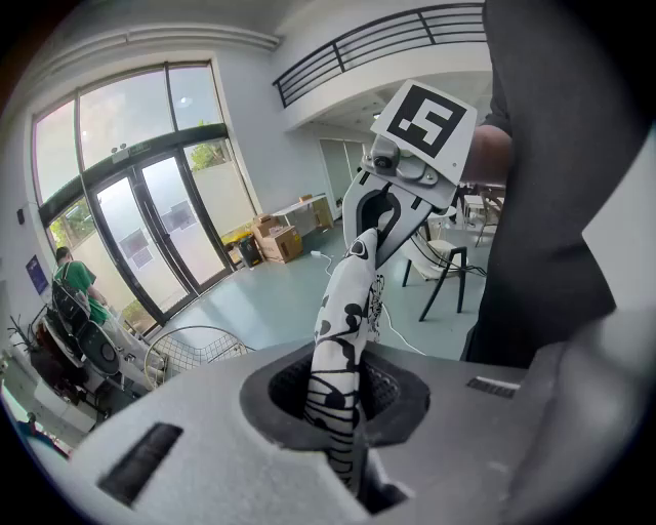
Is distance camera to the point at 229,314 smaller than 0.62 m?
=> No.
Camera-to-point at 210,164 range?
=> About 1.55 m.
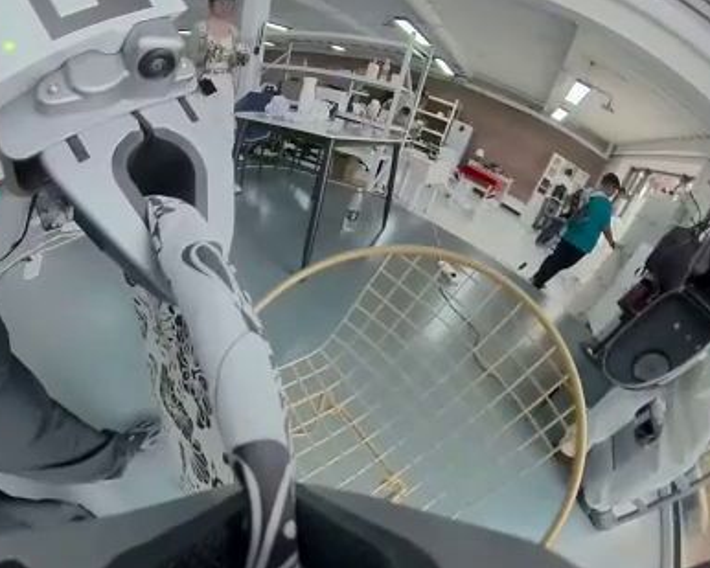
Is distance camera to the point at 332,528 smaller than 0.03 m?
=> No.
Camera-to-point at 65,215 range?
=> About 1.27 m.
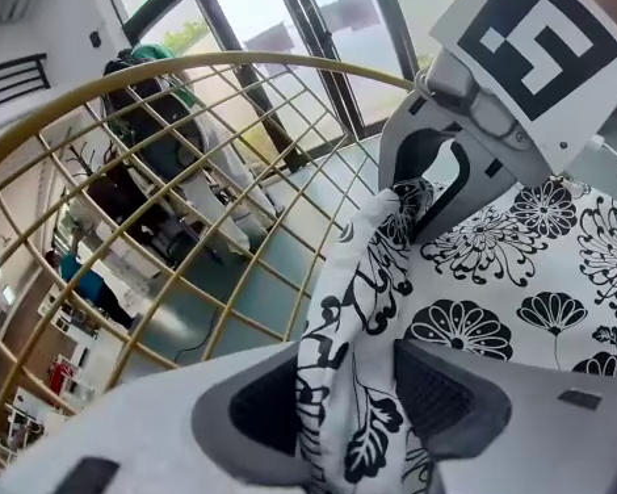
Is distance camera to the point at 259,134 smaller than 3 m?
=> Yes.
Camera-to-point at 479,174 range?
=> About 0.10 m.
